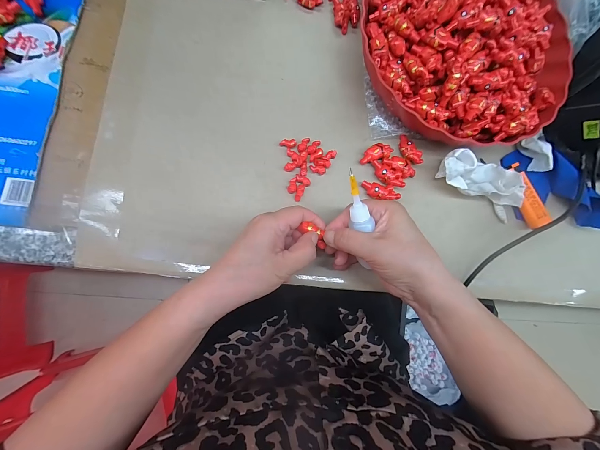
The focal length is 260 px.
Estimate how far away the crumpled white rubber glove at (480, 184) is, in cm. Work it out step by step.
Endpoints: (445, 155), (521, 206)
Real span ≈ 10.5 cm
Span in the image = sqrt((521 - 445)^2 + (206 - 155)^2) = 92 px
Depth = focal length * real span / span in the image = 260 * 10.5 / 92 = 29.7 cm
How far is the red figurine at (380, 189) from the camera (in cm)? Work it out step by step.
Endpoints: (361, 186), (401, 196)
Real span ≈ 4.6 cm
Span in the image = sqrt((401 - 361)^2 + (196 - 186)^2) = 41 px
Depth = focal length * real span / span in the image = 260 * 4.6 / 41 = 29.2 cm
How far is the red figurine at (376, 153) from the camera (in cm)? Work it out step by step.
Endpoints: (360, 159), (393, 150)
Real span ≈ 3.9 cm
Span in the image = sqrt((393 - 360)^2 + (159 - 150)^2) = 34 px
Depth = focal length * real span / span in the image = 260 * 3.9 / 34 = 29.8 cm
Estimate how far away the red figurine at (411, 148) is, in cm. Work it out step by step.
Endpoints: (399, 136), (422, 163)
Real span ≈ 4.1 cm
Span in the image = sqrt((422 - 399)^2 + (163 - 136)^2) = 35 px
Depth = focal length * real span / span in the image = 260 * 4.1 / 35 = 30.5 cm
